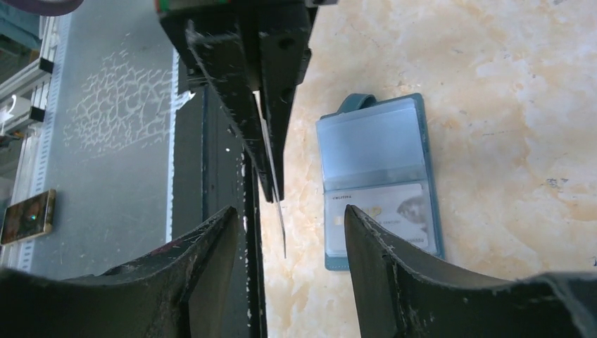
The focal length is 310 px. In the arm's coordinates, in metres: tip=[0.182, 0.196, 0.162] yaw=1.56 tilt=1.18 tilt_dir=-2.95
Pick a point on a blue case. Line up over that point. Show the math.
Blue case: pixel (372, 135)
Spot straight below the gripper: (365, 232)
Offset right in the picture ~ 0.016 m
Offset up in the picture ~ 0.087 m
Picture right, in the arm's axes = (cos(yaw), sin(yaw)) = (cos(1.56), sin(1.56)) = (0.011, 1.000)
Picture up, in the arm's axes = (-sin(yaw), cos(yaw)) = (-1.000, 0.011)
Move = offset right * picture right + offset up * picture up = 0.016 * (0.011, 1.000) + 0.087 * (-1.000, 0.011) = (-0.087, 0.017) m
Goal = tip + move = (0.182, 0.196) + (-0.087, 0.017) = (0.095, 0.213) m
Length of the move = sqrt((-0.087)**2 + 0.017**2) = 0.089 m
Lined up already (within 0.02 m)? 0.089 >= 0.02, so no
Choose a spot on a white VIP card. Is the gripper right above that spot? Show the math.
White VIP card: pixel (396, 204)
Spot straight below the gripper: (365, 232)
Offset right in the picture ~ 0.032 m
Offset up in the picture ~ 0.022 m
Picture right, in the arm's axes = (cos(yaw), sin(yaw)) = (cos(1.56), sin(1.56)) = (0.011, 1.000)
Picture up, in the arm's axes = (-sin(yaw), cos(yaw)) = (-1.000, 0.011)
Move = offset right * picture right + offset up * picture up = 0.032 * (0.011, 1.000) + 0.022 * (-1.000, 0.011) = (-0.022, 0.032) m
Goal = tip + move = (0.182, 0.196) + (-0.022, 0.032) = (0.160, 0.228) m
Length of the move = sqrt((-0.022)**2 + 0.032**2) = 0.039 m
Lined up (within 0.02 m)? 0.039 >= 0.02, so no
